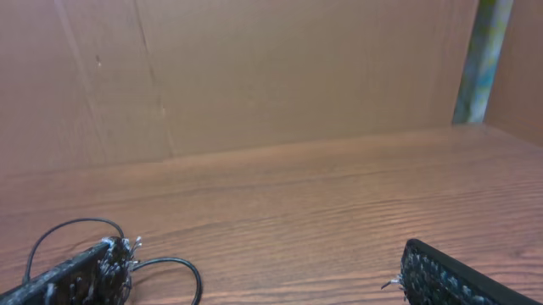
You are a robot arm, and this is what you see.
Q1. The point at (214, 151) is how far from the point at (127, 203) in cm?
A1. approx 22.1cm

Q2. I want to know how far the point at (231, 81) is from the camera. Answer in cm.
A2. 57.7cm from the camera.

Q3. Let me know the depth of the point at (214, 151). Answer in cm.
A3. About 63.7cm from the camera.

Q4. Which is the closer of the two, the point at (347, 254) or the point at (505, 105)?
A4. The point at (347, 254) is closest.

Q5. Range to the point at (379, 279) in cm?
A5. Depth: 29.3cm.

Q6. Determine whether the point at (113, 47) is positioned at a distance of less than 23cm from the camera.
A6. no

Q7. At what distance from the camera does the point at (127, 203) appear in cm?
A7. The point at (127, 203) sits about 47.5cm away.

